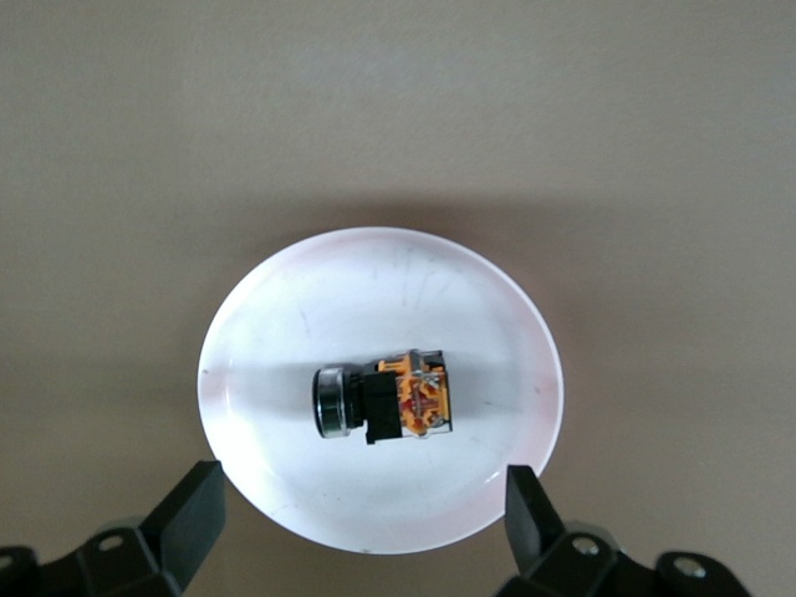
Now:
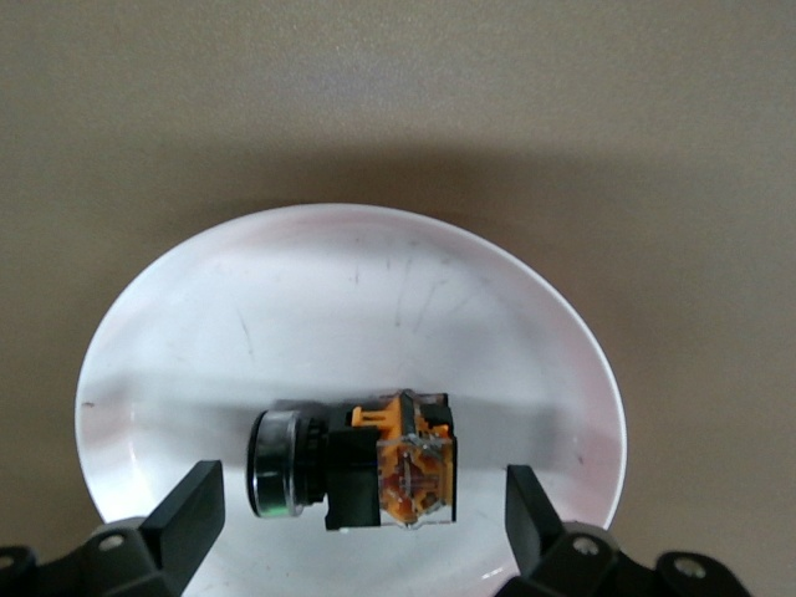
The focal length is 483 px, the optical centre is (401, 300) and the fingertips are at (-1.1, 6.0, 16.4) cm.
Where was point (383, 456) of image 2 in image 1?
[400, 387]
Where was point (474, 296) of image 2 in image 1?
[452, 282]
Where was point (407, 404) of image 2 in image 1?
[414, 357]
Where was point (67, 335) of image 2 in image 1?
[187, 328]
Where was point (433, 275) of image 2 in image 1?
[424, 270]
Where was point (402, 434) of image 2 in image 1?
[412, 372]
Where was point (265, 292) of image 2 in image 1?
[315, 290]
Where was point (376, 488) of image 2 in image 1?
[397, 411]
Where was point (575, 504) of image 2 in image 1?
[534, 418]
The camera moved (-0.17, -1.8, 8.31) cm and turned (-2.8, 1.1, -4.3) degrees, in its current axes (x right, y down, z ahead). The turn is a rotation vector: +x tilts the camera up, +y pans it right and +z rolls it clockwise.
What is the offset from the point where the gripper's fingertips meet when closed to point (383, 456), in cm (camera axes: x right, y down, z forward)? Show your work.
In image 1: (400, 387)
Lens distortion: small
With the camera's turn undone = (400, 387) rotated by (2.8, -1.1, 4.3) degrees = (385, 362)
Shift in y = 362 − 456 = -94 px
Pixels from centre = 362 − 300 = 62 px
Depth = (focal length × move down − pixels from centre × move ahead) ÷ shift = (483 × (-1.8) − 62 × 8.31) ÷ (-94) = (-869.4 − 515.22) ÷ (-94) = -1384.62 ÷ (-94) = 14.7 cm
Right of the camera = (x − centre x) × depth ÷ focal length = (383 − 401) × 14.7 ÷ 483 = -0.5 cm
Down from the camera = (y − centre y) × depth ÷ focal length = (456 − 300) × 14.7 ÷ 483 = 4.7 cm
From the fingertips = (right, down, depth) − fingertips = (-0.5, 4.7, 14.7) − (-1.1, 6.0, 16.4) = (0.6, -1.3, -1.7) cm
Would closing now pinch that exact spot? maybe
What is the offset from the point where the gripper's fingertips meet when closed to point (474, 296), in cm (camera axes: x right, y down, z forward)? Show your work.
In image 1: (452, 282)
Lens distortion: small
With the camera's turn undone = (452, 282) rotated by (2.8, -1.1, 4.3) degrees = (445, 262)
Shift in y = 262 − 296 = -34 px
Pixels from centre = 262 − 300 = -38 px
Depth = (focal length × move down − pixels from centre × move ahead) ÷ shift = (483 × (-1.8) − (-38) × 8.31) ÷ (-34) = (-869.4 − (-315.78)) ÷ (-34) = -553.62 ÷ (-34) = 16.3 cm
Right of the camera = (x − centre x) × depth ÷ focal length = (474 − 401) × 16.3 ÷ 483 = 2.5 cm
Down from the camera = (y − centre y) × depth ÷ focal length = (296 − 300) × 16.3 ÷ 483 = -0.1 cm
From the fingertips = (right, down, depth) − fingertips = (2.5, -0.1, 16.3) − (-1.1, 6.0, 16.4) = (3.6, -6.1, -0.1) cm
Would closing now pinch that exact spot? no
